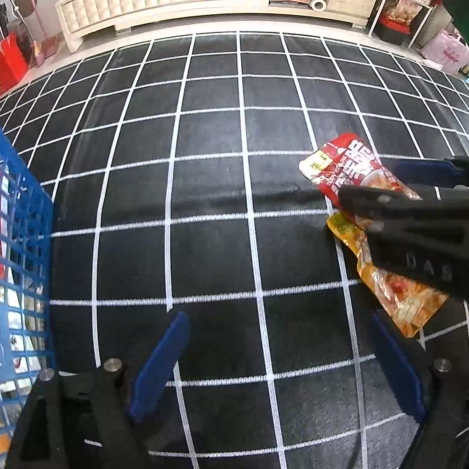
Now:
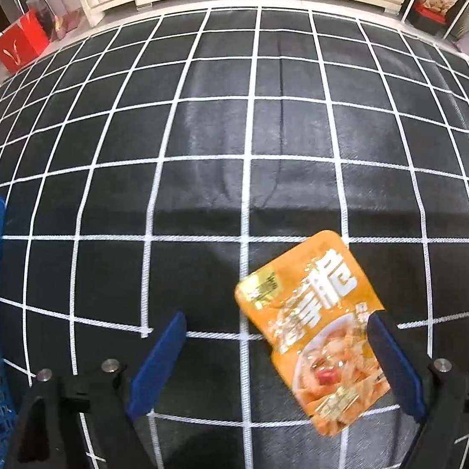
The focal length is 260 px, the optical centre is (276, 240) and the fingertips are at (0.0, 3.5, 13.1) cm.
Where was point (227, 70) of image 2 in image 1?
[218, 86]
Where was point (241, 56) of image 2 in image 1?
[228, 75]
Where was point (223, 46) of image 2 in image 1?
[211, 66]
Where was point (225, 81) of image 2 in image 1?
[217, 96]
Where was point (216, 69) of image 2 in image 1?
[208, 87]
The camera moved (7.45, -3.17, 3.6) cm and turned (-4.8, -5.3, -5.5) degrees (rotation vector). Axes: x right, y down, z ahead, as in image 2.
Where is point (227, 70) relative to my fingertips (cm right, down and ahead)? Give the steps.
Match in image 1: (218, 86)
Lens distortion: too large to triangulate
Depth: about 15.5 cm
Right of the camera: about -3.5 cm
Down from the camera: about -12.2 cm
From the fingertips = (right, down, depth) - fingertips = (-3.5, -12.2, 15.5) - (0.0, 3.5, 13.1) = (-3.5, -15.7, 2.4) cm
Would the fingertips close on that exact spot? no
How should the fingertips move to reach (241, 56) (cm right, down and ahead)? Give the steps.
Match in image 1: (228, 75)
Lens distortion: too large to triangulate
Depth: about 16.0 cm
Right of the camera: about -2.6 cm
Down from the camera: about -14.0 cm
From the fingertips = (right, down, depth) - fingertips = (-2.6, -14.0, 16.0) - (0.0, 3.5, 13.1) = (-2.6, -17.5, 2.9) cm
Would the fingertips close on that exact spot? no
